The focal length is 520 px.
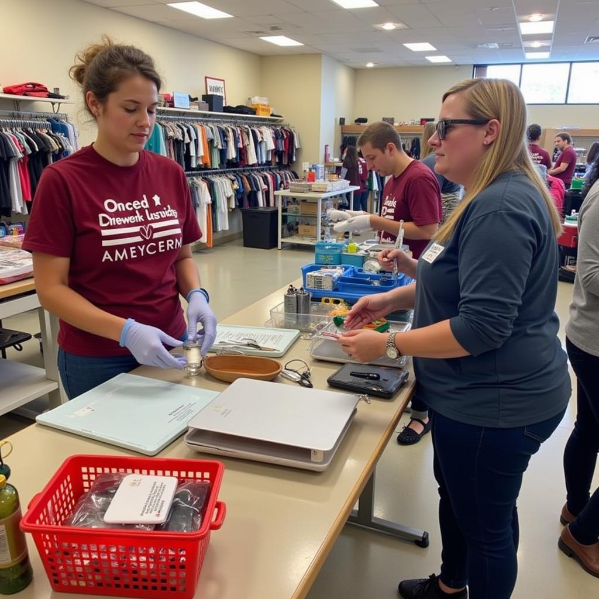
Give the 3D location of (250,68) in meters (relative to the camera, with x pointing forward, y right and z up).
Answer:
(9.16, -0.88, 4.09)

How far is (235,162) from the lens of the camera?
812 cm

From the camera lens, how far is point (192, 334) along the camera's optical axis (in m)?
1.54

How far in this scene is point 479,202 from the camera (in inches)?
42.9

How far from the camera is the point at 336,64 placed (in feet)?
33.0

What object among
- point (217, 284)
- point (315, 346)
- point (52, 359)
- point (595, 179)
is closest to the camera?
point (315, 346)

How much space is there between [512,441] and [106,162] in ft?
4.17

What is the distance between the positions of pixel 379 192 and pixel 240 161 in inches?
156

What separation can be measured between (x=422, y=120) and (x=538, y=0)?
5.19 metres

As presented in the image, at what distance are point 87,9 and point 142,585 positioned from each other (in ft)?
21.6

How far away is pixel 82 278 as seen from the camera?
1.42 meters

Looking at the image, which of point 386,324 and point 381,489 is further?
point 381,489

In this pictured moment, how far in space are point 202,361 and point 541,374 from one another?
91cm

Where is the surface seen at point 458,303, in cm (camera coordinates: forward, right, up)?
(115, 36, -1)

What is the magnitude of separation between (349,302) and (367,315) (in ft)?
1.39

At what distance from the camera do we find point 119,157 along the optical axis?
1.45 m

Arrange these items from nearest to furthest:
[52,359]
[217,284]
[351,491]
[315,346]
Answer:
[351,491], [315,346], [52,359], [217,284]

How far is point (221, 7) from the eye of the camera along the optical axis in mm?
5992

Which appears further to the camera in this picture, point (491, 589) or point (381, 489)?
point (381, 489)

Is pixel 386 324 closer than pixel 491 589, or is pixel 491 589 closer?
pixel 491 589

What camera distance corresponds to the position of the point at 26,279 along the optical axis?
8.39ft

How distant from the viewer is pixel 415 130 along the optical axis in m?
10.4

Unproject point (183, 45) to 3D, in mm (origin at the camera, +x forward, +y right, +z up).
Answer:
(7406, -1655, 3641)
